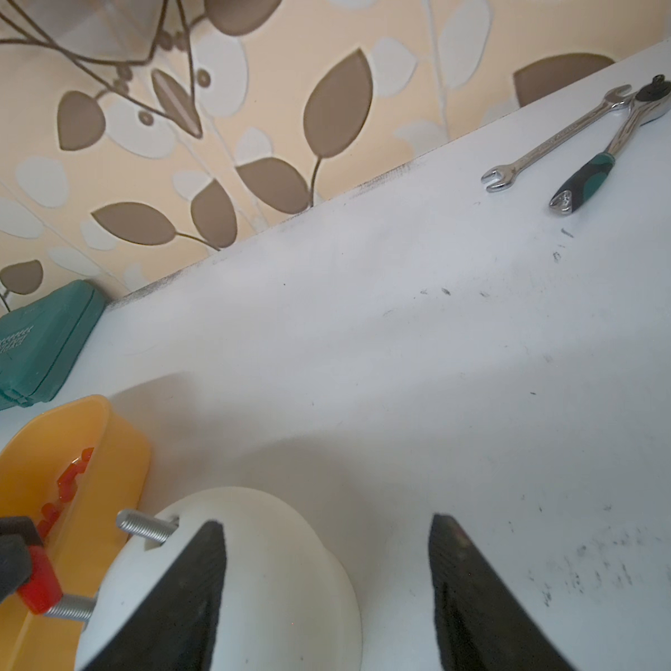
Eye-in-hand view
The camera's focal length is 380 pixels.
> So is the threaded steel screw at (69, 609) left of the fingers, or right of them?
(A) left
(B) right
A
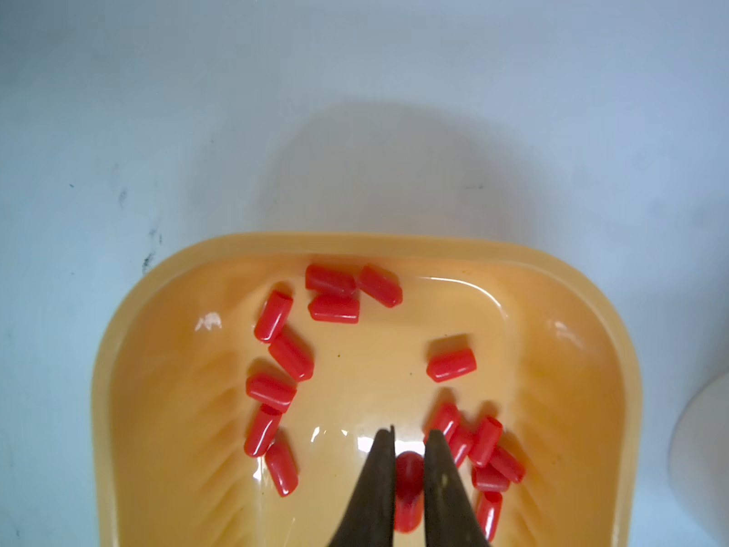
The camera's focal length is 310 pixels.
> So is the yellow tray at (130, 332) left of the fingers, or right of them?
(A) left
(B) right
A
